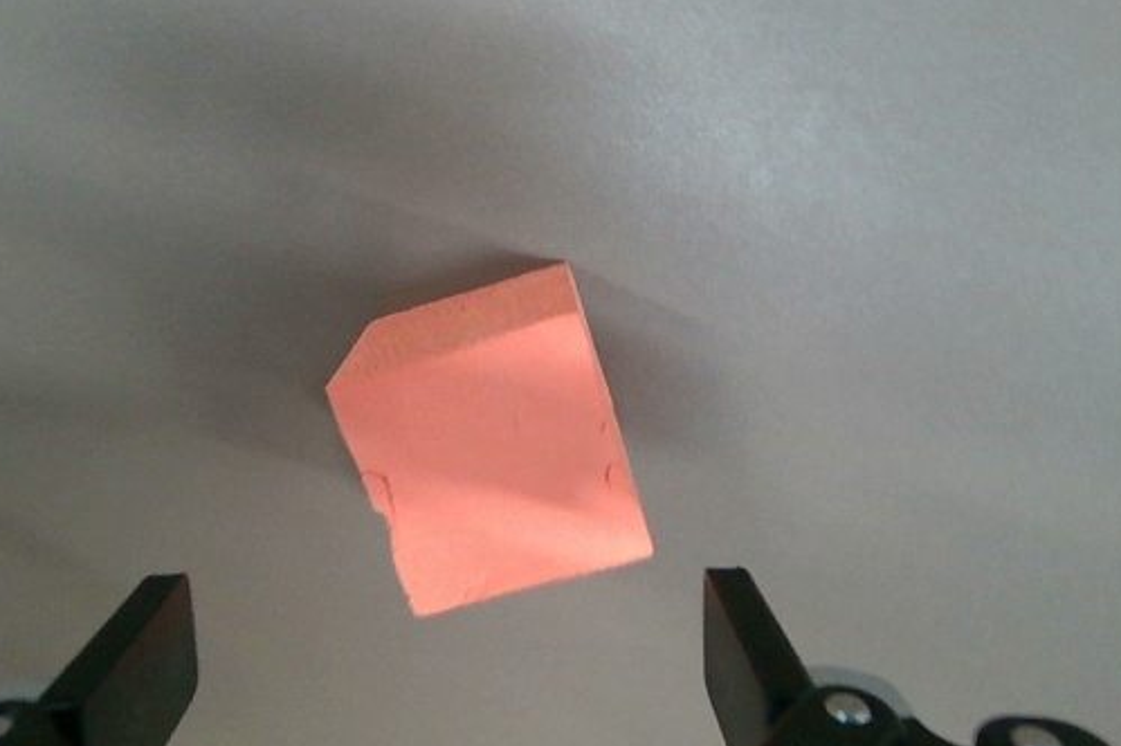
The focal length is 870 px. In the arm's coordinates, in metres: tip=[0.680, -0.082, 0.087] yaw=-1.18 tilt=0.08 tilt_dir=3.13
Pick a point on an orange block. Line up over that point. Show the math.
Orange block: at (470, 403)
Where the gripper would land: (466, 506)
Gap right in the picture: about 0.001 m
Gap up in the picture: about 0.024 m
Picture right, in the arm's axes = (cos(yaw), sin(yaw)) = (cos(-1.18), sin(-1.18)) = (0.381, -0.925)
Picture up, in the arm's axes = (-sin(yaw), cos(yaw)) = (0.925, 0.381)
Move = gap right * picture right + gap up * picture up = 0.001 * (0.381, -0.925) + 0.024 * (0.925, 0.381) = (0.023, 0.008) m
Goal = tip + move = (0.680, -0.082) + (0.023, 0.008) = (0.703, -0.074) m
Distance to move = sqrt(0.023^2 + 0.008^2) = 0.024 m
Lined up already (within 0.02 m)? 0.024 >= 0.02, so no
